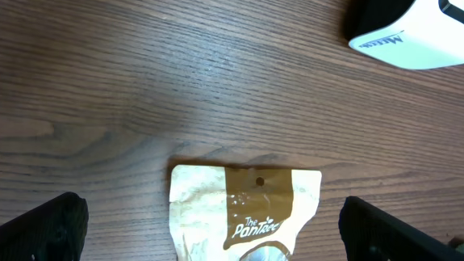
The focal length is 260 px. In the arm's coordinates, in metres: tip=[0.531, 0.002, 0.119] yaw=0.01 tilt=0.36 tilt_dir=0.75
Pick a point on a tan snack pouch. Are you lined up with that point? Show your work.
Tan snack pouch: at (242, 209)
Where the gripper would land: (167, 126)
Gap right in the picture ≈ 0.052 m
Gap up in the picture ≈ -0.062 m
Picture right, in the arm's axes = (cos(yaw), sin(yaw)) = (cos(0.01), sin(0.01)) = (1.000, 0.010)
Picture up, in the arm's axes = (-sin(yaw), cos(yaw)) = (-0.010, 1.000)
Move = gap right · picture right + gap up · picture up = 0.052 · (1.000, 0.010) + (-0.062) · (-0.010, 1.000) = (0.053, -0.061) m
Target = tip + move = (0.531, 0.002) + (0.053, -0.061) = (0.584, -0.059) m
Distance to move = √(0.053² + (-0.061)²) = 0.081 m
Lined up (within 0.02 m)? 0.081 ≥ 0.02, so no
